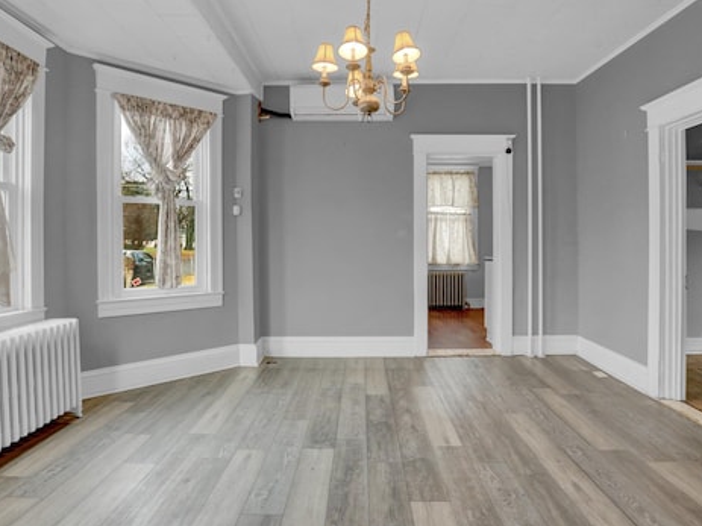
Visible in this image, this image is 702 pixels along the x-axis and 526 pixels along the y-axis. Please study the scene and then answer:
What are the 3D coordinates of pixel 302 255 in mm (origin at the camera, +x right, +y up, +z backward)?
(-525, 88, -5256)

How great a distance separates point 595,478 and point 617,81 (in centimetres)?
353

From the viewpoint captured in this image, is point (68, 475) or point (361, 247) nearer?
point (68, 475)

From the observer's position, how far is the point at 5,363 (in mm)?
2793

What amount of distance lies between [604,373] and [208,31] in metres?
4.53

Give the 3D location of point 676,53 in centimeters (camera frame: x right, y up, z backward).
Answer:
(244, 157, -364)

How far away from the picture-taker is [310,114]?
5047mm

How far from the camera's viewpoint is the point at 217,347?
4762mm

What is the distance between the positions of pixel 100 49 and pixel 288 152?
198cm

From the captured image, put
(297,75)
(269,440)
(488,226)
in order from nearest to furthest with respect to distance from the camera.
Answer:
(269,440)
(297,75)
(488,226)

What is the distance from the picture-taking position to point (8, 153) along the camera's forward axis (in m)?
3.34

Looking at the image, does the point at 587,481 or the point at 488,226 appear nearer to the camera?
the point at 587,481

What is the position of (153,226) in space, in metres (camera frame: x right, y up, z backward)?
(-1.76, 0.33, -4.34)

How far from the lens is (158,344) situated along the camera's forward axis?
14.3ft

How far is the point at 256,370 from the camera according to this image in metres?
4.77

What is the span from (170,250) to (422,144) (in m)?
2.78

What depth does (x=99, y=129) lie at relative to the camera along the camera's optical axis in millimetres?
3946

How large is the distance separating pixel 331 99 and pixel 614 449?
3.91 metres

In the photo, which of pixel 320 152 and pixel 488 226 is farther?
pixel 488 226

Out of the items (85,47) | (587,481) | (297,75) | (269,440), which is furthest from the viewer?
(297,75)

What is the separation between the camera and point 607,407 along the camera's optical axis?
3.78 metres

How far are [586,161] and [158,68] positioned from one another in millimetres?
4279

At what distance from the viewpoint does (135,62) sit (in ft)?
13.4
